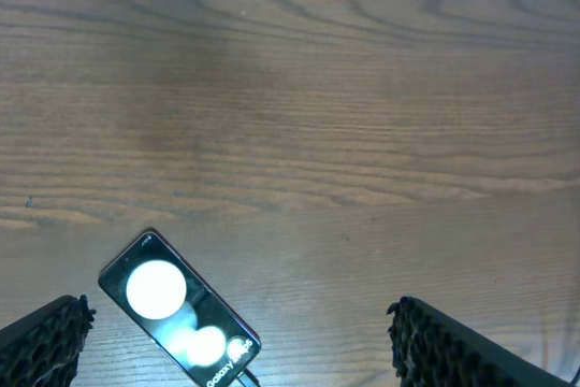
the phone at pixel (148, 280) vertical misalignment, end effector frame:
149 millimetres down
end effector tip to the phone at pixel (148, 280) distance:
259 millimetres
